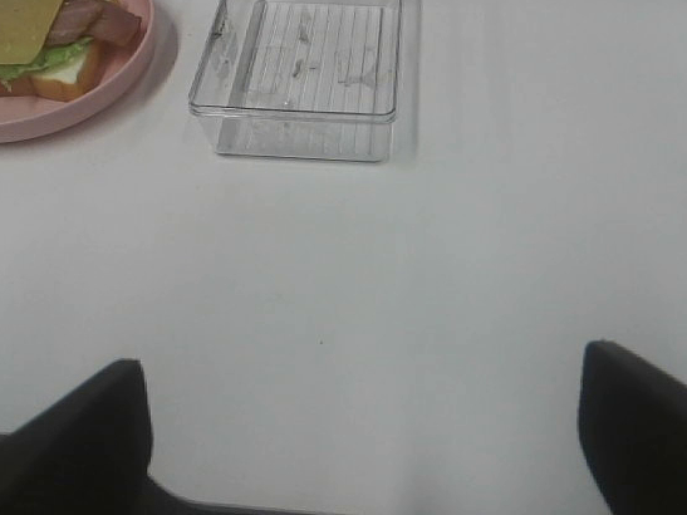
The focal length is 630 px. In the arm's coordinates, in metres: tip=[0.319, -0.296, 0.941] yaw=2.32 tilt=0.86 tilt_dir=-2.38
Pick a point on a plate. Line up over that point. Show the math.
Plate: at (131, 78)
Going straight down, the gripper lands at: (351, 502)
Gap right in the image ~ -0.157 m
Gap up in the image ~ 0.281 m
Image right, in the arm's axes = (cos(yaw), sin(yaw)) = (cos(2.32), sin(2.32)) = (-0.681, 0.732)
Image up, in the arm's axes = (-sin(yaw), cos(yaw)) = (-0.732, -0.681)
Move = gap right * image right + gap up * image up = -0.157 * (-0.681, 0.732) + 0.281 * (-0.732, -0.681) = (-0.099, -0.306) m
Goal = tip + move = (0.319, -0.296) + (-0.099, -0.306) = (0.220, -0.602) m
Length of the move = sqrt((-0.099)**2 + (-0.306)**2) = 0.322 m
Lined up before the move (within 0.02 m)? 0.322 >= 0.02, so no
